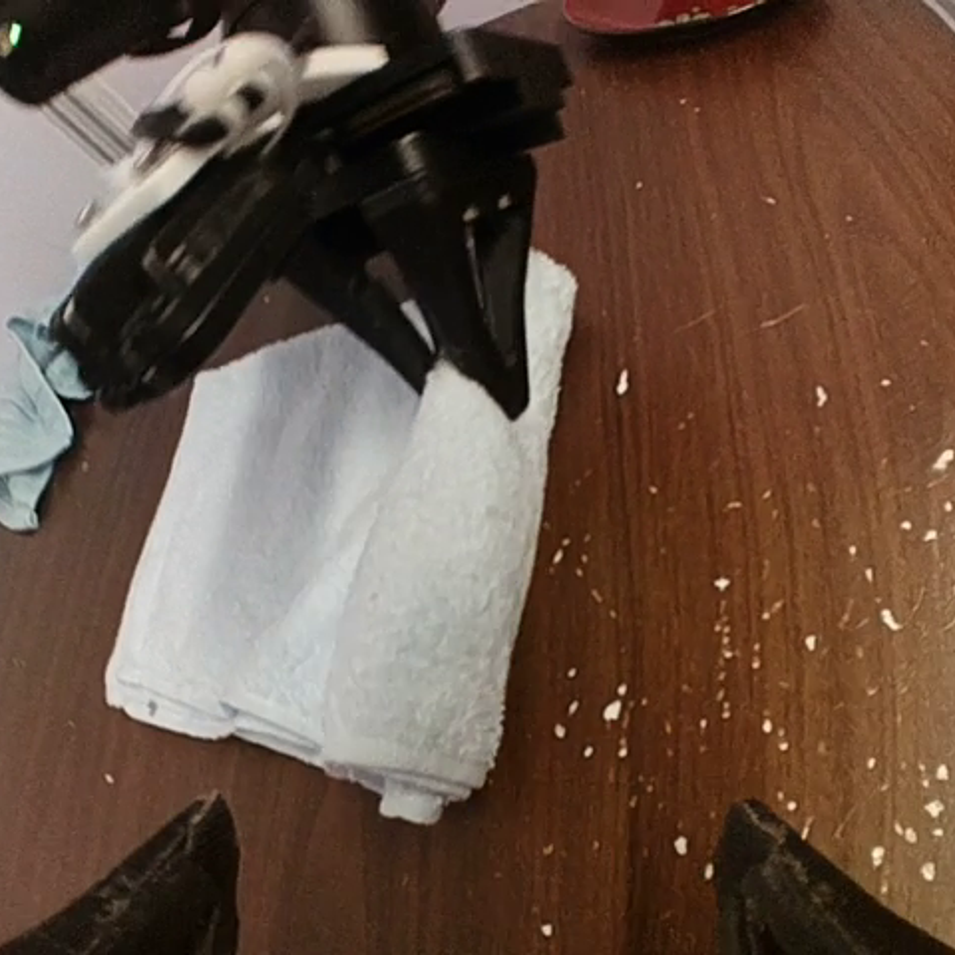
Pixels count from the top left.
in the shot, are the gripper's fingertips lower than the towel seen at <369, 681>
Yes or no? Yes.
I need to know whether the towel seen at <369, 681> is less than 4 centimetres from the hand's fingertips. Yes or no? No.
